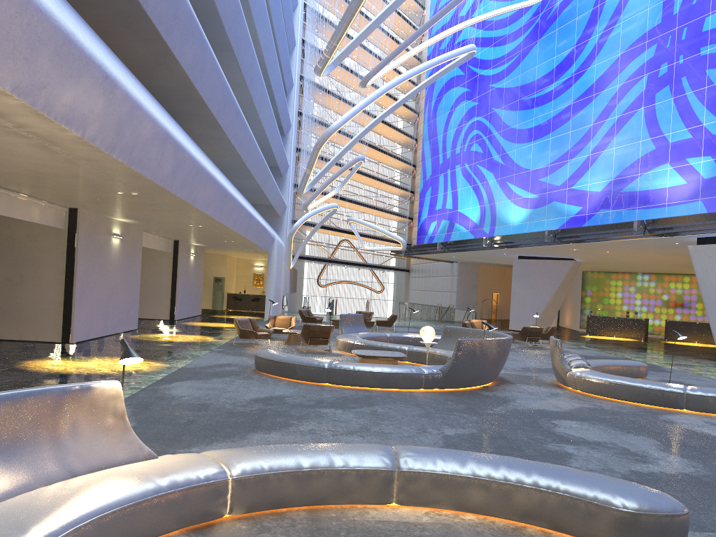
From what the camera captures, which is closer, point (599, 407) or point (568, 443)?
point (568, 443)

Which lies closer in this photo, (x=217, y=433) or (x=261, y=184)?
(x=217, y=433)

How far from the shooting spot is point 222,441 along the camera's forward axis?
6925 millimetres

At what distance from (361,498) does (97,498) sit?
2.06m

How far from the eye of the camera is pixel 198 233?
22.4 m

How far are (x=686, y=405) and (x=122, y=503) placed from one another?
971 cm

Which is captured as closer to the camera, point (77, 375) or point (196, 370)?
point (77, 375)

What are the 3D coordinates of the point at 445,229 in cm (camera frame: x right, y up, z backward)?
(543, 371, -3832)

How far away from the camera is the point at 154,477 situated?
4283 millimetres

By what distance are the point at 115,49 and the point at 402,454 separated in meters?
12.1

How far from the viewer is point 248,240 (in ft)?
79.5

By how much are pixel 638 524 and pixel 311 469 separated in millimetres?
2401

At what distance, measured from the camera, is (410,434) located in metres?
7.78

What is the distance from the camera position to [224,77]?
15126 millimetres

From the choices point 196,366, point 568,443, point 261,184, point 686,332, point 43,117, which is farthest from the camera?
point 686,332

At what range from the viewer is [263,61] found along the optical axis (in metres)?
27.8

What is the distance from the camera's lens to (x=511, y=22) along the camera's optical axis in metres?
32.7

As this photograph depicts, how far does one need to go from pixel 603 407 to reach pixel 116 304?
14.2 m

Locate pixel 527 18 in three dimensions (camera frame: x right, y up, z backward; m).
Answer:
(8.56, 13.69, -31.30)

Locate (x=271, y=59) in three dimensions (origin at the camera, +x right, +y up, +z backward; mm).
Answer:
(-3739, 9985, -26834)

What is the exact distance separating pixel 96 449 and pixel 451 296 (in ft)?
146

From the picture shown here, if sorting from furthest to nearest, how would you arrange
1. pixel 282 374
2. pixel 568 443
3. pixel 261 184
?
pixel 261 184 → pixel 282 374 → pixel 568 443

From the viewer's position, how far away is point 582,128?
1062 inches
